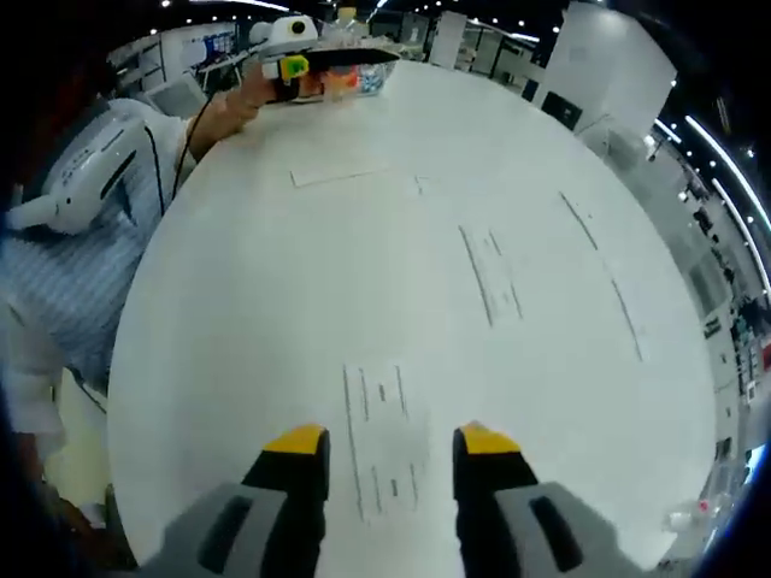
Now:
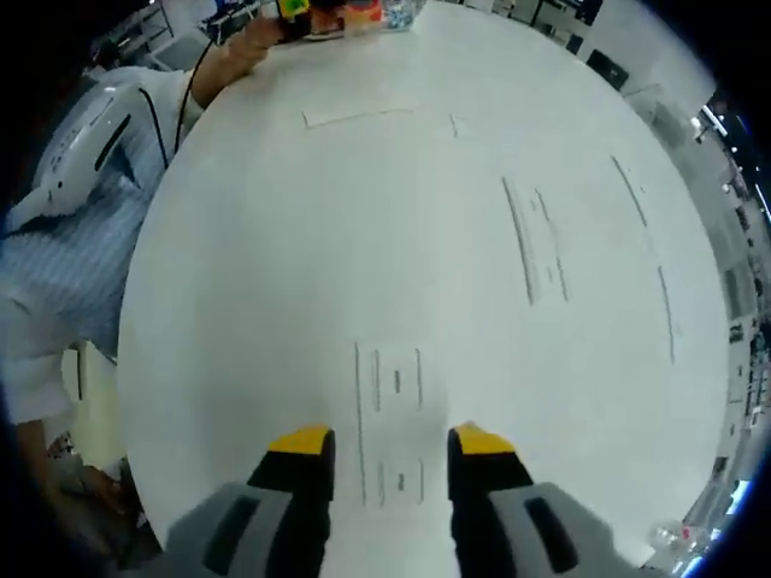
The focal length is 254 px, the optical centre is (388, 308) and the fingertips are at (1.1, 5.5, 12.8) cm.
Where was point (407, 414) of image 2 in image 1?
[394, 423]
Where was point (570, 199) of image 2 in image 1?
[520, 236]
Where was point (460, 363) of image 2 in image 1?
[436, 376]
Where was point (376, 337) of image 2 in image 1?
[360, 358]
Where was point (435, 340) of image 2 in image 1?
[412, 358]
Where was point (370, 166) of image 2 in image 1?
[350, 221]
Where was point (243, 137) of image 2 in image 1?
[236, 192]
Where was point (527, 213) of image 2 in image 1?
[481, 252]
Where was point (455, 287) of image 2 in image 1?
[425, 315]
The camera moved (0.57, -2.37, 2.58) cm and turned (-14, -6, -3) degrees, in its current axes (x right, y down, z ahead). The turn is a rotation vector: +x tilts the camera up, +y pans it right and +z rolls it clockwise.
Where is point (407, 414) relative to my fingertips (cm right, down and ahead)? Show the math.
Same point in image 1: (394, 423)
Lens distortion: small
Without the rotation = (394, 423) rotated by (14, 6, 3) degrees = (415, 356)
Parallax in y = 356 - 414 = -58 px
Pixels from centre = 356 - 308 = 48 px
Depth = (focal length × move down - pixels from centre × move ahead) / parallax = (254 × (-2.37) - 48 × 2.58) / (-58) = (-601.98 - 123.84) / (-58) = -725.82 / (-58) = 12.5 cm
Right of the camera ≈ 1.0 cm
Down from the camera ≈ 5.6 cm
Offset = (right, down, depth) - fingertips = (1.0, 5.6, 12.5) - (1.1, 5.5, 12.8) = (-0.1, 0.1, -0.3) cm
Is that point where the fingertips would close? yes
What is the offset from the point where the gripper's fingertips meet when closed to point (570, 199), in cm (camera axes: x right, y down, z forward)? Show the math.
Same point in image 1: (520, 236)
Lens distortion: too large to triangulate
Depth ≈ 16.9 cm
Right of the camera ≈ 16.4 cm
Down from the camera ≈ -9.9 cm
Offset = (right, down, depth) - fingertips = (16.4, -9.9, 16.9) - (1.1, 5.5, 12.8) = (15.3, -15.4, 4.1) cm
Is that point where the fingertips would close? no
